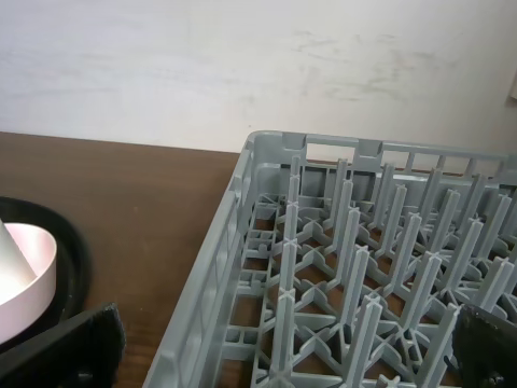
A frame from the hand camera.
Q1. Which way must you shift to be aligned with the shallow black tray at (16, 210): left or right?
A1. left

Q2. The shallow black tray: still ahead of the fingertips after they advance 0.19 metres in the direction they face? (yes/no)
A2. yes

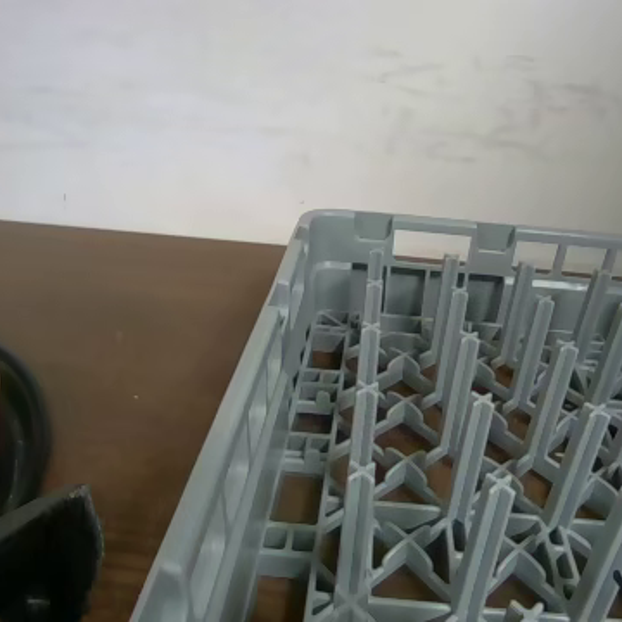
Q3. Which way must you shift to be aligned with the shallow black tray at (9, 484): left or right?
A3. left

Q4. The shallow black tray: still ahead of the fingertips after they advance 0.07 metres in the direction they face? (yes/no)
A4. yes

